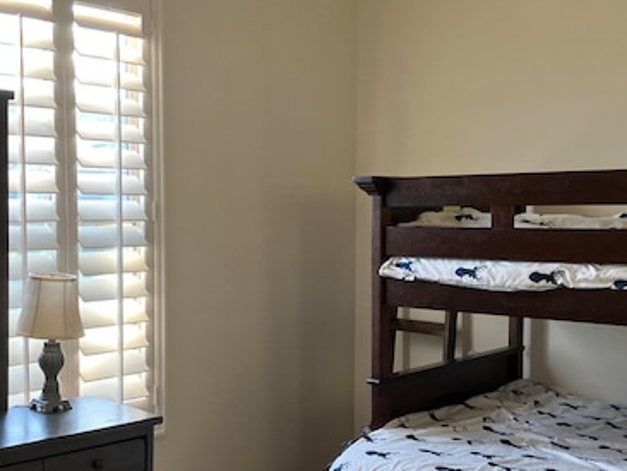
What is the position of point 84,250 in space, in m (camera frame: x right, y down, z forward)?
(-0.80, 0.05, 2.92)

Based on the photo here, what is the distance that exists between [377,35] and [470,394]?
5.72 feet

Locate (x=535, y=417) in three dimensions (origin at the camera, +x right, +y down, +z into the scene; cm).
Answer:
(78, 64, 297)

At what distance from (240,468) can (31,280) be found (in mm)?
1407

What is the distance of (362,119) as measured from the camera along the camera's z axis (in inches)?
158

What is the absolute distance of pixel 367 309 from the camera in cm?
402

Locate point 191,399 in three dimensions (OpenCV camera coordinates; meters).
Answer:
(-0.48, 0.65, 3.30)

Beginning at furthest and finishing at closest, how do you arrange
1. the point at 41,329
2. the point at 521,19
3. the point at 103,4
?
the point at 521,19, the point at 103,4, the point at 41,329

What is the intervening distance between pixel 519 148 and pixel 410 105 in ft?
1.87

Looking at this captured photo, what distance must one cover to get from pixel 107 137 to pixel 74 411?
0.97 metres

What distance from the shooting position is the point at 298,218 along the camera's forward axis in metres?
3.75

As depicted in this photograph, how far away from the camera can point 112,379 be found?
300 cm

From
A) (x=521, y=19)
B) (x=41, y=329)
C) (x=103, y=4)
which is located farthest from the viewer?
(x=521, y=19)

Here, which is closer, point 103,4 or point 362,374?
point 103,4

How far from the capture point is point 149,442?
8.31ft

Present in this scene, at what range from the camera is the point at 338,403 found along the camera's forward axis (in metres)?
3.97

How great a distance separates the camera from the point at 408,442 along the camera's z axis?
2.60m

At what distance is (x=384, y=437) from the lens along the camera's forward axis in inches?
105

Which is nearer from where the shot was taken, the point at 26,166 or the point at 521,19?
the point at 26,166

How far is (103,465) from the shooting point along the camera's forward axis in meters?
2.40

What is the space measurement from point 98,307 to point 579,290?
64.0 inches

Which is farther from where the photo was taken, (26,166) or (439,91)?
(439,91)

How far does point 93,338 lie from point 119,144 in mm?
694
